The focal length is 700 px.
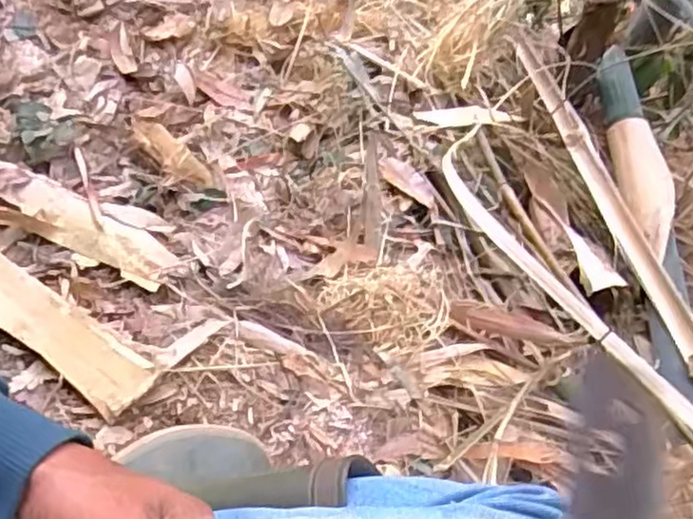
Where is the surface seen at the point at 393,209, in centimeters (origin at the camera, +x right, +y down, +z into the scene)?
(6.4, -6.8, 97.2)

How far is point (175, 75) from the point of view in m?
1.077

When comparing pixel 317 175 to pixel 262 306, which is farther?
pixel 317 175

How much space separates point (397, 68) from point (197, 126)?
0.360 m

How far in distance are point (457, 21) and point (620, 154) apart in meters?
0.356

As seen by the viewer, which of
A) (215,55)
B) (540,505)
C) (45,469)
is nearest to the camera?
(45,469)

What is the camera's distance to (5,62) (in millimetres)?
1064

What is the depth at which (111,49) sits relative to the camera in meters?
1.097

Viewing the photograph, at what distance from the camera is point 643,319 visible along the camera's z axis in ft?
3.745

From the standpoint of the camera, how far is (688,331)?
958 millimetres

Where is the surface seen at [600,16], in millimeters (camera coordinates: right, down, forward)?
(406, -387, 1144)

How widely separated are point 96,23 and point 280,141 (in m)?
0.404

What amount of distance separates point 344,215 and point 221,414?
309mm

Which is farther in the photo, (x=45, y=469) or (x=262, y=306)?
(x=262, y=306)

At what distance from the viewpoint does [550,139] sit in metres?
1.281

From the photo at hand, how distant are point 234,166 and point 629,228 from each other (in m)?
0.608

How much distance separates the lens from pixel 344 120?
107.6 cm

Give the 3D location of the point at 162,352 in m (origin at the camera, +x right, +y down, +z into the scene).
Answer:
(-0.193, 0.097, 0.732)

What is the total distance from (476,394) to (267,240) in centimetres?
32.3

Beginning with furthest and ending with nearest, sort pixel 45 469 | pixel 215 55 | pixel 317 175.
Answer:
pixel 215 55, pixel 317 175, pixel 45 469

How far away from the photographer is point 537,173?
1192 mm

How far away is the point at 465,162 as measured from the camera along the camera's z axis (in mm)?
1142

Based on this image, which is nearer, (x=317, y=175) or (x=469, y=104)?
(x=317, y=175)
